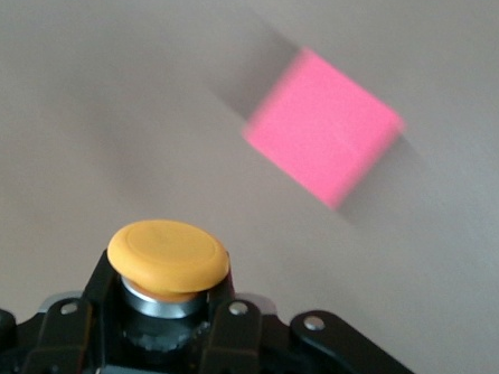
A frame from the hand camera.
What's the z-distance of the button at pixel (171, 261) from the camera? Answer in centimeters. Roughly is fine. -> 13 cm.
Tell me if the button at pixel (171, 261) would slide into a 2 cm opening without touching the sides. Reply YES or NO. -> NO.
